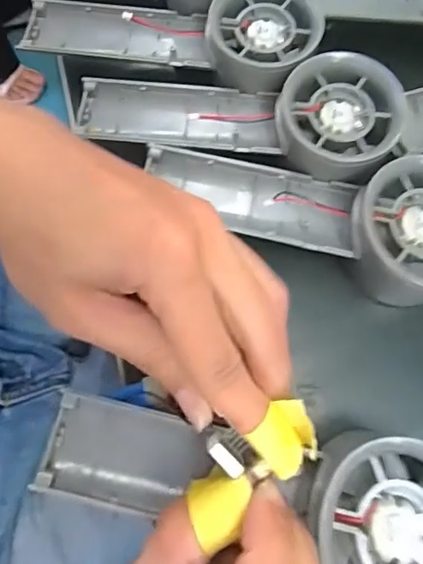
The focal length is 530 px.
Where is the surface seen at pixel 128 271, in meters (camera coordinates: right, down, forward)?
(-0.027, -0.007, 0.180)

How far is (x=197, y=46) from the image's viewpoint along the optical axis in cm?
26.8

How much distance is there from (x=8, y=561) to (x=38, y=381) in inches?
3.89

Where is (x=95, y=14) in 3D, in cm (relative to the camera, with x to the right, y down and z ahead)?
(-6.6, -15.1, 26.8)

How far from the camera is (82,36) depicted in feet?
0.90

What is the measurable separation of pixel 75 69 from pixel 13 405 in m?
0.24

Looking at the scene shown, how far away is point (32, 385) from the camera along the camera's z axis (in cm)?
41.9

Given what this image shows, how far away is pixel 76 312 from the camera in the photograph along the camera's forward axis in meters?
0.19

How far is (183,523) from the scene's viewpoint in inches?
8.11

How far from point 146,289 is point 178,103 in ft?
0.41

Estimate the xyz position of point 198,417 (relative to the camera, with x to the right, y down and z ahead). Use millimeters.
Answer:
(-4, 41, 205)

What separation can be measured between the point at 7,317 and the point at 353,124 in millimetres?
304

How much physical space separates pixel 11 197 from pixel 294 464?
0.14m

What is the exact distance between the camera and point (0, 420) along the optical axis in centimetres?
40.6

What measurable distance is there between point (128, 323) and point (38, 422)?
232 millimetres

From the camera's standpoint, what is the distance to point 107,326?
0.20 meters

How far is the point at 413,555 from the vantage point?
21.4cm

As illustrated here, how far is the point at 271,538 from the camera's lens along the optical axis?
0.624 feet
